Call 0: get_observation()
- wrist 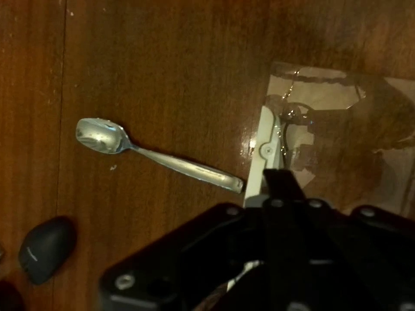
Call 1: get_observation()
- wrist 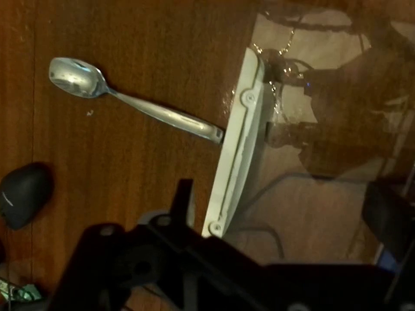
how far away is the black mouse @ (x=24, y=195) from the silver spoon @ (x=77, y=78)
169 mm
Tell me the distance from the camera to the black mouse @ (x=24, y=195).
399 mm
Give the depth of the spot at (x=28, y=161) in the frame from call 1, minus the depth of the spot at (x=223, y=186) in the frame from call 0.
99 mm
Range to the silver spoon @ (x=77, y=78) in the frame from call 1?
337 mm
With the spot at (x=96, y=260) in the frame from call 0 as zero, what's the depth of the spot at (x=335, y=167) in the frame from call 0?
-128 mm
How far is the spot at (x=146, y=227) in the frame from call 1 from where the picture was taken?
114 mm
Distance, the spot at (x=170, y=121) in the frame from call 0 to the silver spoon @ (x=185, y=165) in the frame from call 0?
53 mm
